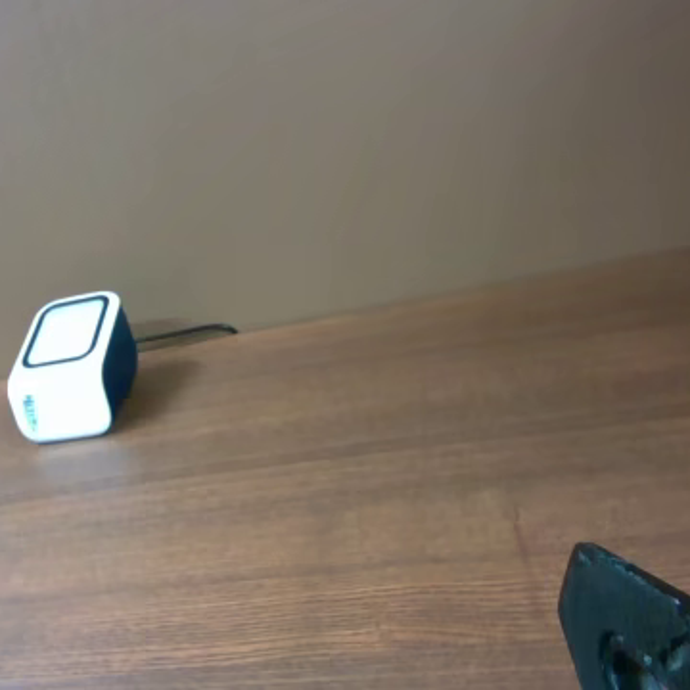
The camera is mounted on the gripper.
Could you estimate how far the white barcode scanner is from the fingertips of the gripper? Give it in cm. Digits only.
44.4
